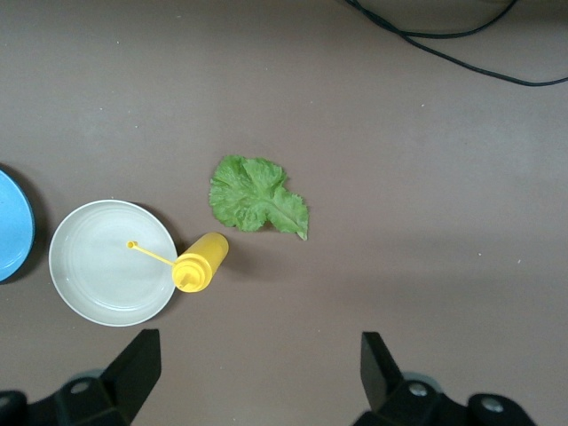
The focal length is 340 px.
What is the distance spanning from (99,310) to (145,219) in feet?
0.553

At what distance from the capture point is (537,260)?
0.537 metres

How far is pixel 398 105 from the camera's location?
1.665ft

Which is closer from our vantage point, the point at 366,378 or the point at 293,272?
the point at 366,378

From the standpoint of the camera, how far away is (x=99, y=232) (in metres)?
0.534

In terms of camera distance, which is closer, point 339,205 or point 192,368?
point 339,205

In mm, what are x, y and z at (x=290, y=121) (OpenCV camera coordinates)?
(7, -140, 514)

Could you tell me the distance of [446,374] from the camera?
1.860 ft

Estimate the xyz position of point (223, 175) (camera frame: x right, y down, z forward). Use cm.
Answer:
(-9.5, -6.0, 52.1)

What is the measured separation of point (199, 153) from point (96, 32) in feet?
0.752

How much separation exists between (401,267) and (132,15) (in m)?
0.553

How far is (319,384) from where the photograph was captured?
1.878ft

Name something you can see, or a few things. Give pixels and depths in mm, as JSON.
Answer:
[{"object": "lettuce leaf", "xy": [256, 195], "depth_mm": 523}]

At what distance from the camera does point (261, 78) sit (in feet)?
1.657

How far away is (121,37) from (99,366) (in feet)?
1.724

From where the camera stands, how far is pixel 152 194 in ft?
1.746

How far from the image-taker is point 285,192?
523mm

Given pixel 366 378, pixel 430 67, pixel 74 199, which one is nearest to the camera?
pixel 366 378
